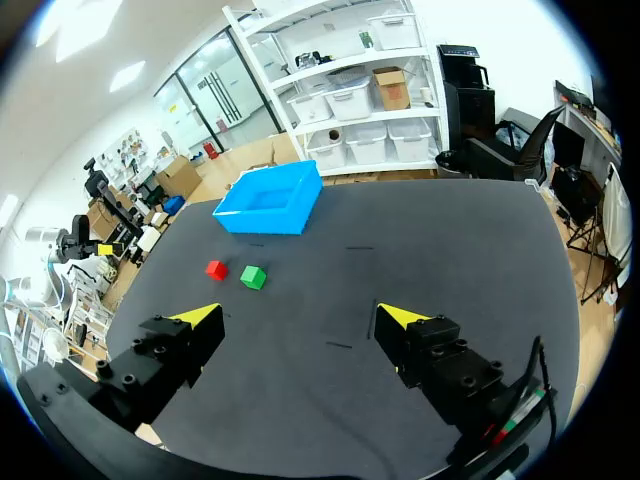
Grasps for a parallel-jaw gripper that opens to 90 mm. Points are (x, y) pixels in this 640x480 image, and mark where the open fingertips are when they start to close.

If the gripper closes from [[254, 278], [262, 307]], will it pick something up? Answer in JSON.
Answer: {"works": false, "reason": "finger_hits_object"}

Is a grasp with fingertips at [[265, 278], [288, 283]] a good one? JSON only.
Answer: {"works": false, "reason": "misses"}

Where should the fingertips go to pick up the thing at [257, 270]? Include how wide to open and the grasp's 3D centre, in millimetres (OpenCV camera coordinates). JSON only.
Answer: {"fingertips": [[240, 295], [263, 262]], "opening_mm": 77, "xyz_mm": [-103, 83, 374]}

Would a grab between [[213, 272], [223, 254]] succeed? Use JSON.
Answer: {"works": false, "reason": "finger_hits_object"}

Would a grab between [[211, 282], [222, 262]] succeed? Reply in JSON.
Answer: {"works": true}

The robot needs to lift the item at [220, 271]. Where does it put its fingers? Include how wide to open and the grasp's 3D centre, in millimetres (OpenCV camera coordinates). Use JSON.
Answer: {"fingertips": [[210, 282], [227, 262]], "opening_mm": 58, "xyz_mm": [-192, 83, 423]}

